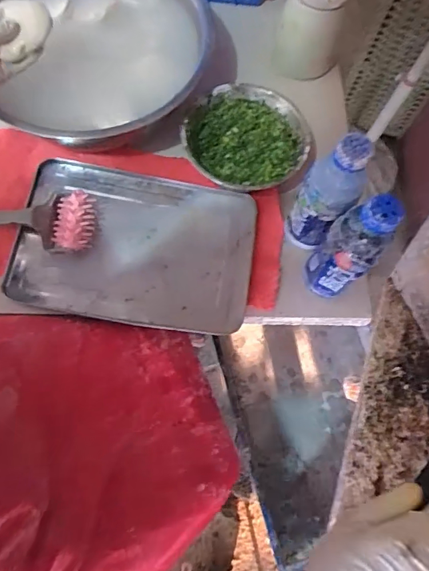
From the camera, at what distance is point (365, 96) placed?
142.7 cm

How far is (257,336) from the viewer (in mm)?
893

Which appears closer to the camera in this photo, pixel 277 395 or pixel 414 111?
pixel 277 395

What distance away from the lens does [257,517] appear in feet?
4.09

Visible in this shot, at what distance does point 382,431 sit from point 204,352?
67.6 cm

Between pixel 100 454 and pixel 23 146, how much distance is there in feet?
1.59

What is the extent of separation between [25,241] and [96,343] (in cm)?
18.7

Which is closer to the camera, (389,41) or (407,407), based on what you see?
(407,407)

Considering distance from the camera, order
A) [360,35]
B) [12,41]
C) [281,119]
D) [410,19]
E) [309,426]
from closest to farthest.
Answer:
[12,41], [281,119], [309,426], [410,19], [360,35]

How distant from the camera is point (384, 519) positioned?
0.36 meters

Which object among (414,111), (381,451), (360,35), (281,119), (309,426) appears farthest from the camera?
(414,111)

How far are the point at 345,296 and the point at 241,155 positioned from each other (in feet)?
0.86

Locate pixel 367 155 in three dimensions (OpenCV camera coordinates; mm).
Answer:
(165, -141, 470)

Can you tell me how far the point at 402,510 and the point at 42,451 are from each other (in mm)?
385

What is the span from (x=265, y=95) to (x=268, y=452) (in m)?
0.64

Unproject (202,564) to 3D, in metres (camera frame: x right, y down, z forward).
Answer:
(-0.030, 0.661, 1.031)

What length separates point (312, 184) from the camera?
53.5 centimetres

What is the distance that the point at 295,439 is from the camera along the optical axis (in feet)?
2.79

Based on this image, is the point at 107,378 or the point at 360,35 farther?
the point at 360,35

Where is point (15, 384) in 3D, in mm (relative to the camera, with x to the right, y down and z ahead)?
(-242, 120, 519)

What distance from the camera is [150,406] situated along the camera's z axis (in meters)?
0.60

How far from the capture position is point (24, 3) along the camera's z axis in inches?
21.98

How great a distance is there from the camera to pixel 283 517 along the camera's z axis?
2.571ft
